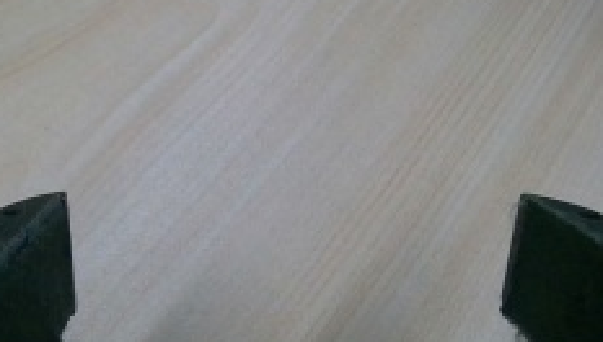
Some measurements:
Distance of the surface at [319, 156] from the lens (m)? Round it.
Approximately 0.15 m.
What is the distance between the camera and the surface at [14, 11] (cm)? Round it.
It's roughly 17 cm from the lens.
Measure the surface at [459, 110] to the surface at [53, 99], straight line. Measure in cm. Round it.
Best guess: 12 cm.
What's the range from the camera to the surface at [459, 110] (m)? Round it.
The surface at [459, 110] sits about 0.17 m away.
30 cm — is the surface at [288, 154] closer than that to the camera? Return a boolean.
true
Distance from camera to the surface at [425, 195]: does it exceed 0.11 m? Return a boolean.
true
